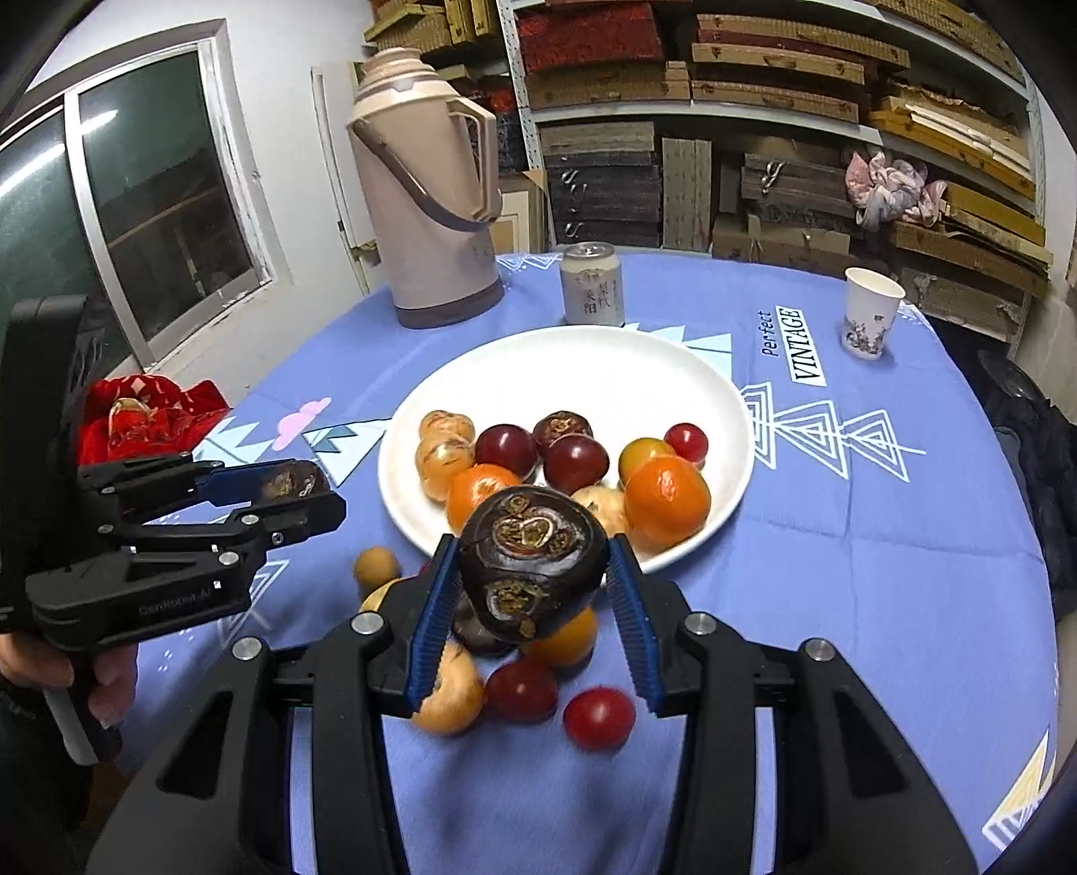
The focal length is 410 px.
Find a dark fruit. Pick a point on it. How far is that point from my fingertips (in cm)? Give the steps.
Where the fingertips would meet: at (535, 557), depth ≈ 12.9 cm
Dark fruit: at (577, 460), depth ≈ 23.6 cm
Ahead = object depth - fingertip depth = 23.6 - 12.9 = 10.7 cm
Right of the fingertips ≈ 2.5 cm
Down from the fingertips ≈ -2.7 cm
Straight-line distance = √(ahead² + right² + down²) = √(10.7² + 2.5² + (-2.7)²) = 11.3 cm
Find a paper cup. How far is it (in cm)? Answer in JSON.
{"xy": [873, 296], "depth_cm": 28.4}
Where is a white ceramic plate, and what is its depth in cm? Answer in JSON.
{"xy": [633, 384], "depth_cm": 33.7}
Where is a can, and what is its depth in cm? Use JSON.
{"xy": [592, 290], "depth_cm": 39.2}
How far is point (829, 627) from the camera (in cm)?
16.6
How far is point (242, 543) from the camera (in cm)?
11.8
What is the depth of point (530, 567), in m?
0.104
